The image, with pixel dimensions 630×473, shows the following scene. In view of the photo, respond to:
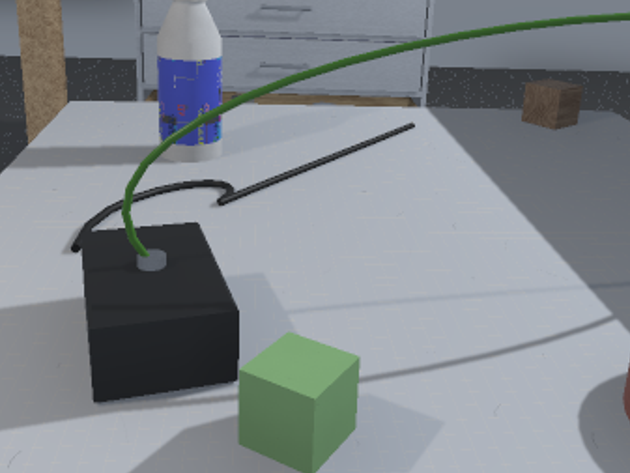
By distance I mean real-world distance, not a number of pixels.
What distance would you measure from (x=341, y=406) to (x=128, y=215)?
5.31 inches

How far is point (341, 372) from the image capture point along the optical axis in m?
0.301

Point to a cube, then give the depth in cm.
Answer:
[298, 402], 29.0 cm

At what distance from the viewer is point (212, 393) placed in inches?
13.60

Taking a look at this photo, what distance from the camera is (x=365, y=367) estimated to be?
36.8cm

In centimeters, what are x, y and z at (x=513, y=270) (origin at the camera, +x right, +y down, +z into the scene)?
(12.2, 2.0, 47.2)

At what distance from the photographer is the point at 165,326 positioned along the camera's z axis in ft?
1.083

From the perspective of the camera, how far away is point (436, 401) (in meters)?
0.345

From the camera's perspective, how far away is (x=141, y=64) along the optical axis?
6.781 ft

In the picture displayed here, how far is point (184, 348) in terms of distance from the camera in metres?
0.337

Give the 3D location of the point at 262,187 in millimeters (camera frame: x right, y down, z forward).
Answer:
(-40, -38, 586)

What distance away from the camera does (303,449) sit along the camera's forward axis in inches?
11.65

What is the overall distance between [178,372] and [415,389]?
0.106m
